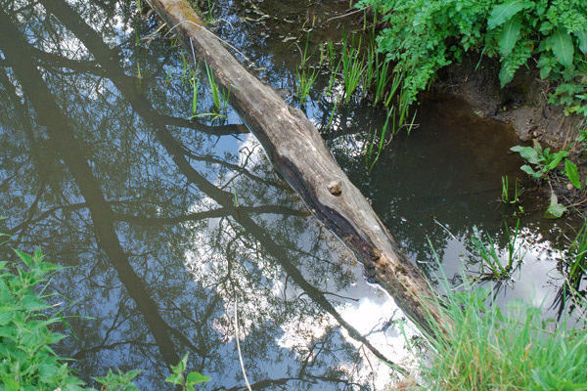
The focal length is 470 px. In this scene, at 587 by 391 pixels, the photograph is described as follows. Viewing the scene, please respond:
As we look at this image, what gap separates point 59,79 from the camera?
15.6 ft

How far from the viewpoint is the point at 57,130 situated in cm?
412

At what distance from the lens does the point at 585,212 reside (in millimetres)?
3396

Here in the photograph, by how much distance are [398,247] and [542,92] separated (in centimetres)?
215

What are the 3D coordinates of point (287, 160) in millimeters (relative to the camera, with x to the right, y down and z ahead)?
(-47, -257, 3471)

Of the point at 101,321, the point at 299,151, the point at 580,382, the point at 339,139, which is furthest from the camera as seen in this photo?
the point at 339,139

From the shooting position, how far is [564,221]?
132 inches

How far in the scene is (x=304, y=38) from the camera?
5344mm

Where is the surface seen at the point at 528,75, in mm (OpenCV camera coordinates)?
(2049, -1044, 4090)

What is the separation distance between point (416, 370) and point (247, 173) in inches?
89.3

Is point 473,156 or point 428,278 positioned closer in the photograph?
point 428,278

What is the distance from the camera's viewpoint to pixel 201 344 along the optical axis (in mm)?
2637

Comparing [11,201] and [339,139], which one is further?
[339,139]

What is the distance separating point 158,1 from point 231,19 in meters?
0.87

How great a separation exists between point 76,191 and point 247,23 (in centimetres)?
300

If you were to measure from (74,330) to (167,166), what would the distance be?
1.67 metres

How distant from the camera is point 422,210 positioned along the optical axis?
3.48 meters

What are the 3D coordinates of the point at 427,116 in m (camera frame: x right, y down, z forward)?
(1.24, -0.73, 4.35)

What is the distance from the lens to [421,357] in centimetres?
206

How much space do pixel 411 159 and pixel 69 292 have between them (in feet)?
8.99

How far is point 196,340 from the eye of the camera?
266cm

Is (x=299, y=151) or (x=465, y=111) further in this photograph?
(x=465, y=111)

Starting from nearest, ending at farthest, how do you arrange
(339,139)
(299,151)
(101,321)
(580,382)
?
(580,382) → (101,321) → (299,151) → (339,139)
